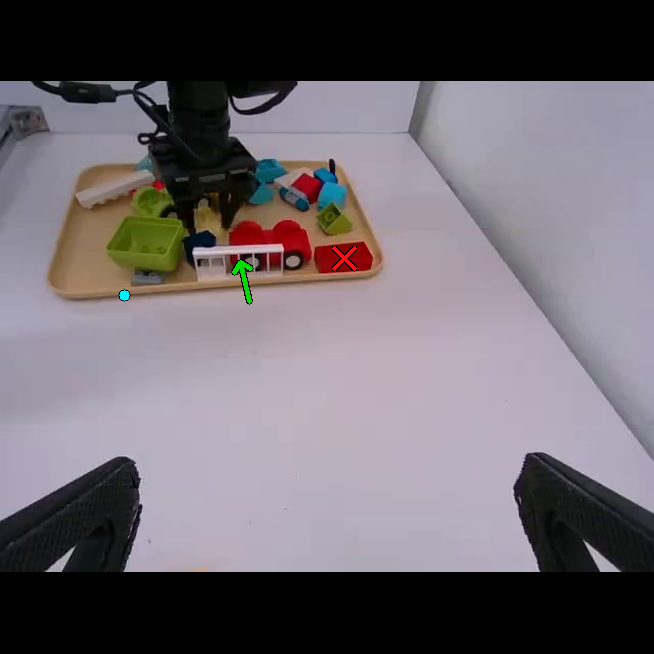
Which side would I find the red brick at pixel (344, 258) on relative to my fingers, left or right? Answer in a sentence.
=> In the photo, the red brick at pixel (344, 258) is found to the right of the gripper.
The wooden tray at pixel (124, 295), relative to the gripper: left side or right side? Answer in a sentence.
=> The wooden tray at pixel (124, 295) lies to the gripper's left.
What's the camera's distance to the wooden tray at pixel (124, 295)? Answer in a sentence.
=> The distance from the camera to the wooden tray at pixel (124, 295) is 43.0 cm.
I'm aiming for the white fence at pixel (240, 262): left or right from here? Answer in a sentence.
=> Horizontally, the white fence at pixel (240, 262) is offset from the gripper to the left.
